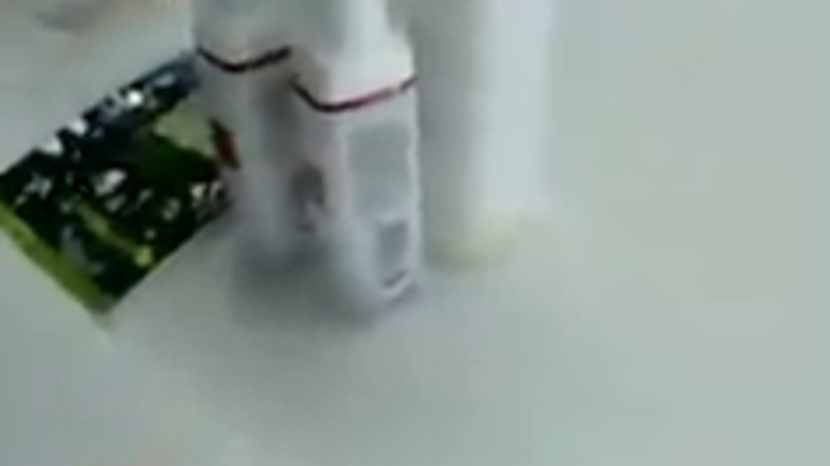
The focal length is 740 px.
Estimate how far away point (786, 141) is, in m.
0.320
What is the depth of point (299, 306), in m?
0.229
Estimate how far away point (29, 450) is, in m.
0.172
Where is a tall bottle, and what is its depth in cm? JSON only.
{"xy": [351, 54], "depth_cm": 17.2}
